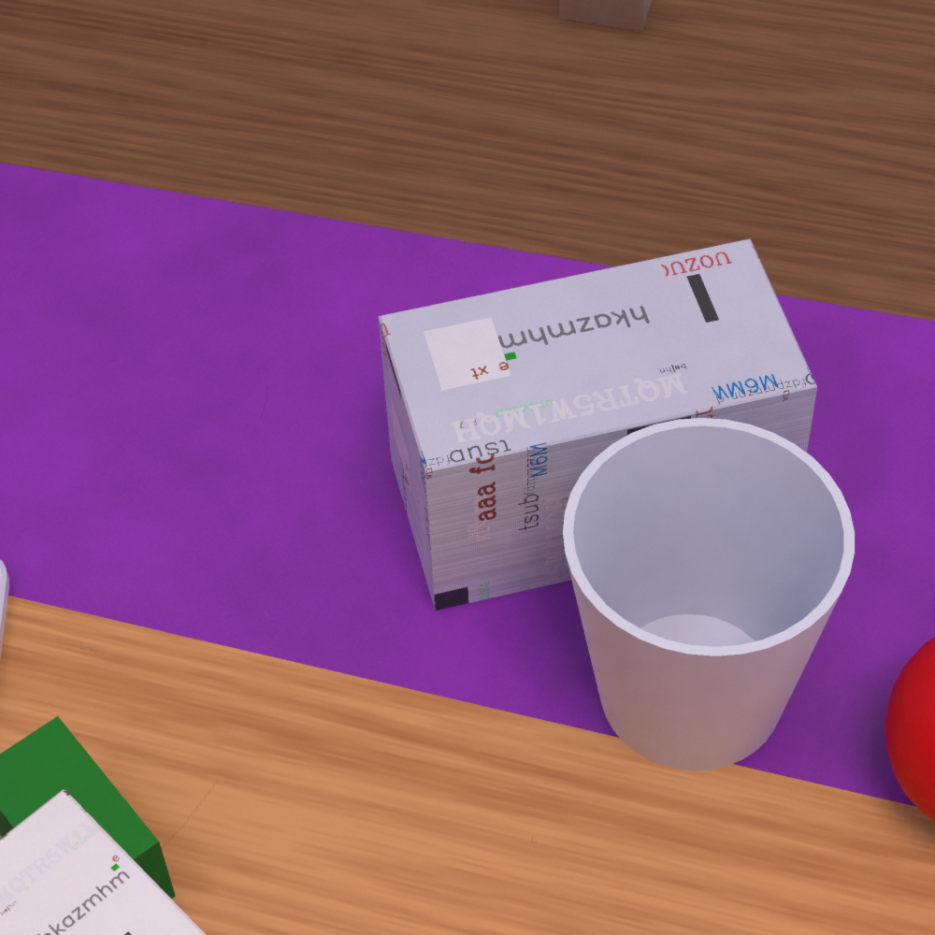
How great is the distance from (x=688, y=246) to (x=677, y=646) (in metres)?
1.268

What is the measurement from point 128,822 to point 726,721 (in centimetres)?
17.8

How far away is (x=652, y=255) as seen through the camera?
1839 mm

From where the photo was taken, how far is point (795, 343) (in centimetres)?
68.3

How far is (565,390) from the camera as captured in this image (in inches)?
26.54

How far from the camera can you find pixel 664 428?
0.650m

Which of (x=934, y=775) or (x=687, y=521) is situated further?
(x=687, y=521)

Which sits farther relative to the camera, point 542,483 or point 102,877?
point 542,483

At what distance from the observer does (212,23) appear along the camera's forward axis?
202.6 centimetres

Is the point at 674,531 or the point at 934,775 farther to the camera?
the point at 674,531

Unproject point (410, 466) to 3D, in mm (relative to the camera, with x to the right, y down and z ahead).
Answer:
(-18, 0, 695)

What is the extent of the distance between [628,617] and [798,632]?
101mm

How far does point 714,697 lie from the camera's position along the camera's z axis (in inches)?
24.73

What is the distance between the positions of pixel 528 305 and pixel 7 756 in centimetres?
21.3

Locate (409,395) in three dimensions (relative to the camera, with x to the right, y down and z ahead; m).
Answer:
(-0.018, -0.022, 0.674)

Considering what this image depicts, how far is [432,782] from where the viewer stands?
0.680m

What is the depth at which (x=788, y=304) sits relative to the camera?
79.5 centimetres
